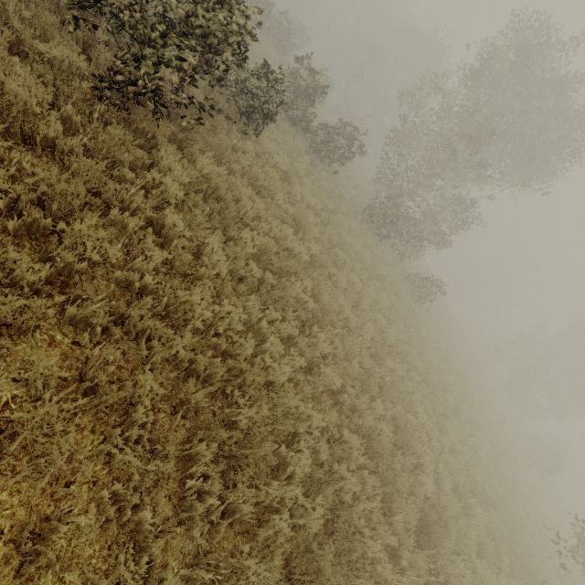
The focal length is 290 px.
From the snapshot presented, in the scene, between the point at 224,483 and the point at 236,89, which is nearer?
the point at 224,483

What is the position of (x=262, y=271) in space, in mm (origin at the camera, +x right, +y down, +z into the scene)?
(-717, -496, 7059)

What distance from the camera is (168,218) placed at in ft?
15.6

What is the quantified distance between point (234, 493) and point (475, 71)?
21.1 meters

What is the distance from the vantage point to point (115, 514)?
9.27 feet

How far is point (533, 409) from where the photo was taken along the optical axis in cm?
3488

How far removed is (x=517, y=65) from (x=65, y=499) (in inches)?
904

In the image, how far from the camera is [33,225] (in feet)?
11.1

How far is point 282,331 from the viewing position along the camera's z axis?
5980mm

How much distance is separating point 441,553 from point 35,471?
7.68 metres

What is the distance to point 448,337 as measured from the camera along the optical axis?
22156 millimetres

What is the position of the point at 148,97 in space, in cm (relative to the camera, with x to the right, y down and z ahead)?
(-252, -342, 513)

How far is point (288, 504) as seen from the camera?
13.3 ft

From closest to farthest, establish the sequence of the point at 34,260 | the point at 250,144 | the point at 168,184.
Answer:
the point at 34,260, the point at 168,184, the point at 250,144

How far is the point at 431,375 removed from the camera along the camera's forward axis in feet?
43.6

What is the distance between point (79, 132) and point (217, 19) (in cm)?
289

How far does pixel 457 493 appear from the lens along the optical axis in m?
9.38

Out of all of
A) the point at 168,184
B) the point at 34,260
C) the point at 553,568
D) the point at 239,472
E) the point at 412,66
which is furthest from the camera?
the point at 412,66

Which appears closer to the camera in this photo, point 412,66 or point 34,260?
point 34,260
